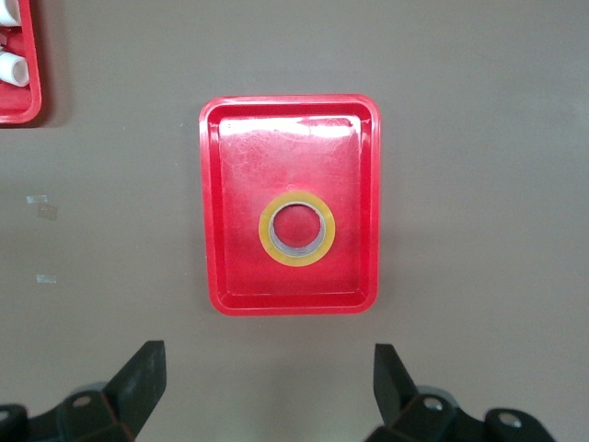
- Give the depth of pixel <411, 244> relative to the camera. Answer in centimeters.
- Approximately 57.2 cm.
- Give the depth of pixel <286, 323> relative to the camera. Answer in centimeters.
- Approximately 59.2 cm.
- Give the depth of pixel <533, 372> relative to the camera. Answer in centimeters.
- Approximately 60.6 cm.
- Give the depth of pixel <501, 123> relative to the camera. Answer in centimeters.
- Approximately 54.3 cm.
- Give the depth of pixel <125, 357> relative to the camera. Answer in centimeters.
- Approximately 60.0 cm.
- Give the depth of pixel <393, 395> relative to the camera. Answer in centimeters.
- Approximately 11.9 cm.
